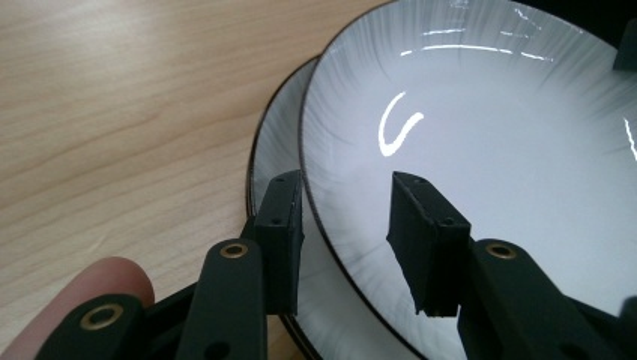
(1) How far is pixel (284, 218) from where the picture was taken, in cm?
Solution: 7.4 centimeters
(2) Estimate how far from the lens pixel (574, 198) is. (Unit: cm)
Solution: 17.9 centimeters
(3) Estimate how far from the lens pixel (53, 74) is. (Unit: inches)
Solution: 5.9 inches
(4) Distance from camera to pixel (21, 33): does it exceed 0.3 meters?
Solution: no
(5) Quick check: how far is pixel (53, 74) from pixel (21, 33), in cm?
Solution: 3.1 centimeters
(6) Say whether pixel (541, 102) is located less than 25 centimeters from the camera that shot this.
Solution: yes
